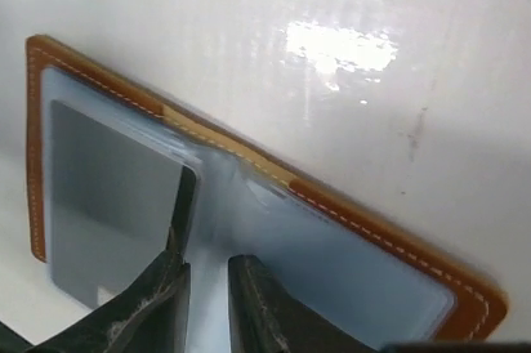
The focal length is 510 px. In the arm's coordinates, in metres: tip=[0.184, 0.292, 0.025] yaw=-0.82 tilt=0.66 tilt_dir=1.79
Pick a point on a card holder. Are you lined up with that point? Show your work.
Card holder: at (135, 178)
Spot straight below the gripper: (217, 252)
Gap right in the image ≈ -0.029 m
Gap up in the image ≈ 0.017 m
Image right, in the arm's axes = (cos(yaw), sin(yaw)) = (cos(-0.82), sin(-0.82)) = (0.682, -0.731)
Image up, in the arm's axes = (-sin(yaw), cos(yaw)) = (0.731, 0.682)
Move = gap right × image right + gap up × image up = -0.029 × (0.682, -0.731) + 0.017 × (0.731, 0.682) = (-0.007, 0.033) m
Target = tip + move = (0.184, 0.292) + (-0.007, 0.033) = (0.177, 0.325) m
Length of the move = √((-0.007)² + 0.033²) = 0.034 m
Lined up (within 0.02 m)? 0.034 ≥ 0.02, so no
